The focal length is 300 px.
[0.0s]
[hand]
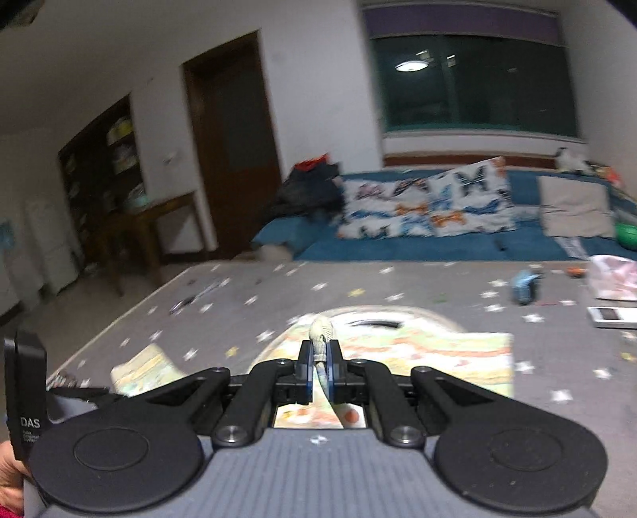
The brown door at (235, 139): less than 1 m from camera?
Nope
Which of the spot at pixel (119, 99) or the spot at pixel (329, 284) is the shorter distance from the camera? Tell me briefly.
Looks like the spot at pixel (329, 284).
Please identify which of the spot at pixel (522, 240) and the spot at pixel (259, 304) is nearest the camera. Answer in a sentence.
The nearer one is the spot at pixel (259, 304).
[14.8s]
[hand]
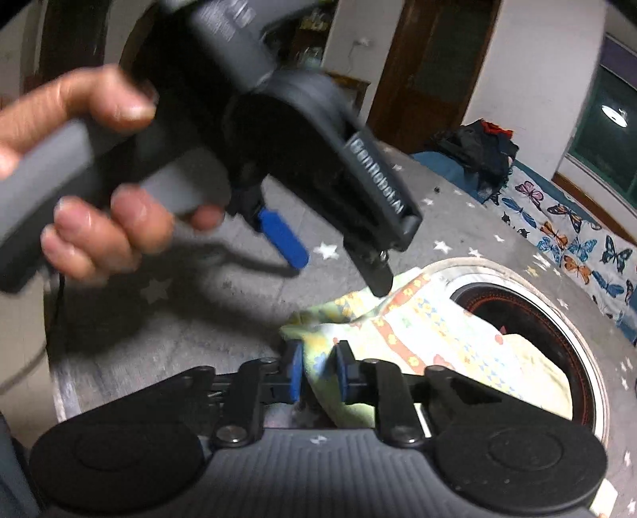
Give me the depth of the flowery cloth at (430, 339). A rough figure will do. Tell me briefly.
Roughly 0.2 m from the viewpoint.
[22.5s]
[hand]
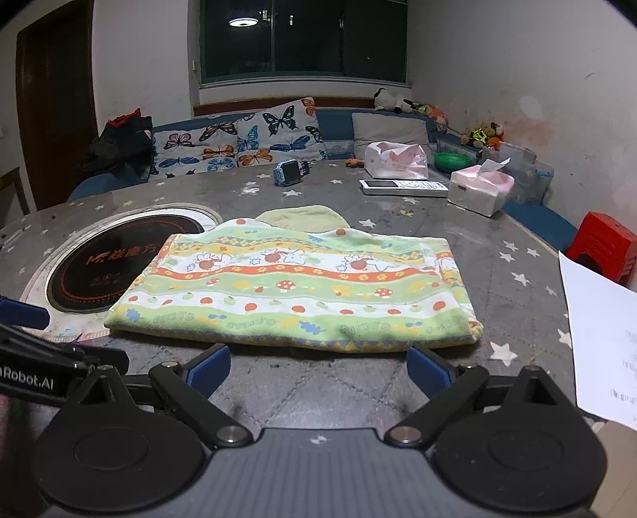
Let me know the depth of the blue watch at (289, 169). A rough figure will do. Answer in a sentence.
Its depth is about 0.5 m.
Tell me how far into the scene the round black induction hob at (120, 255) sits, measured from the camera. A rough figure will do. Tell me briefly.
0.3 m from the camera.
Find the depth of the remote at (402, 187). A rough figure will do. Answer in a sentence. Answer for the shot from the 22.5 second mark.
The depth is 0.5 m.
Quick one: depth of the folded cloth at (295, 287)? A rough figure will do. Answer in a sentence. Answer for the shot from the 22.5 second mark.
It's about 0.2 m away.
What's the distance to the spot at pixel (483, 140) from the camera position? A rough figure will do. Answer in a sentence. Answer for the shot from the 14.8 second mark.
The camera is 1.4 m from the spot at pixel (483, 140).
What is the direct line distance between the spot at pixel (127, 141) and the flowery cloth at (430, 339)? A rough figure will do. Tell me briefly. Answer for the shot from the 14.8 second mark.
0.2 m
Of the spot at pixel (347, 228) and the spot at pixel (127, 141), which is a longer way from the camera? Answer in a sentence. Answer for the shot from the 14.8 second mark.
That's the spot at pixel (347, 228).
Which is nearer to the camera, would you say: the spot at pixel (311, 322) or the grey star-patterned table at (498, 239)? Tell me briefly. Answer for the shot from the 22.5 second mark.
Closer: the spot at pixel (311, 322)
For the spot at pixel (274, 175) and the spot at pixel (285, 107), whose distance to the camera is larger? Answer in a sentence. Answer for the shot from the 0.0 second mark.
The spot at pixel (274, 175) is the farther one.
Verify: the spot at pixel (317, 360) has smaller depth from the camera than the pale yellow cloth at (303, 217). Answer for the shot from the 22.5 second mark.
Yep
